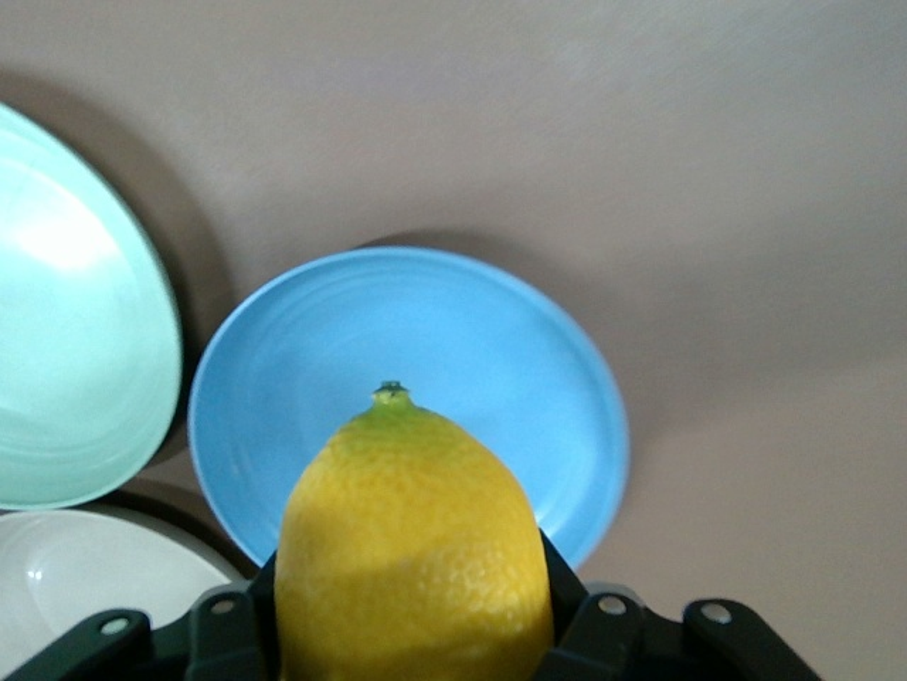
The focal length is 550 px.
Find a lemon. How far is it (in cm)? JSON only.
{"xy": [411, 573], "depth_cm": 10.3}
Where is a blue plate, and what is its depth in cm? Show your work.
Location: (486, 353)
Endpoints: (190, 405), (622, 407)
Apparent size = √((622 − 190)² + (407 − 405)²) = 432 px
True size ≈ 19.7 cm
Distance from the camera = focal length × true size ÷ apparent size = 550 × 19.7 ÷ 432 = 25.1 cm
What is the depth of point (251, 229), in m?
0.242
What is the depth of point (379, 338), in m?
0.251
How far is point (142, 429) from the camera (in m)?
0.267
